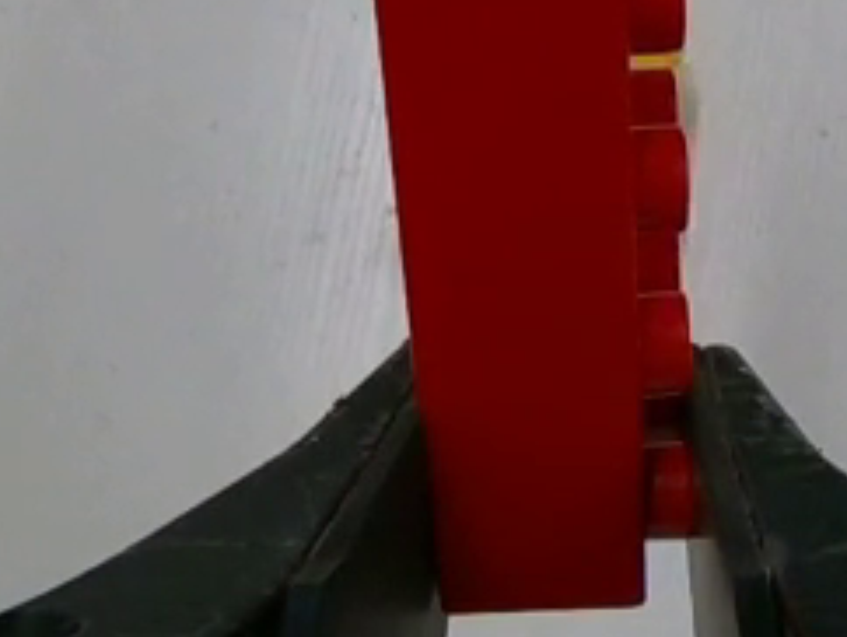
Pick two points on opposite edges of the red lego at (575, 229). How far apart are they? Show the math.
Real size ≈ 2.4 cm
Endpoints: (404, 245), (683, 220)
Apparent size = √((683 − 404)² + (245 − 220)²) = 280 px
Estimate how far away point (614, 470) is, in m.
0.122
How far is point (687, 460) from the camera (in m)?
0.124
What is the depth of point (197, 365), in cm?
42.1
